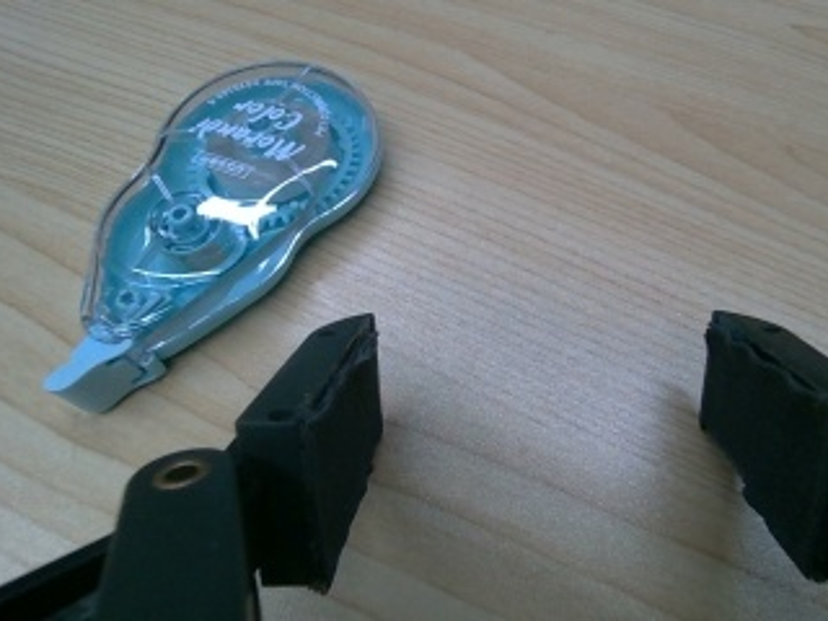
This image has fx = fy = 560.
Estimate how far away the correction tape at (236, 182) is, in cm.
12.4
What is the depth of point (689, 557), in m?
0.096
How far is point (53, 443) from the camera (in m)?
0.106
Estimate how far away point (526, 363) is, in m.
0.115
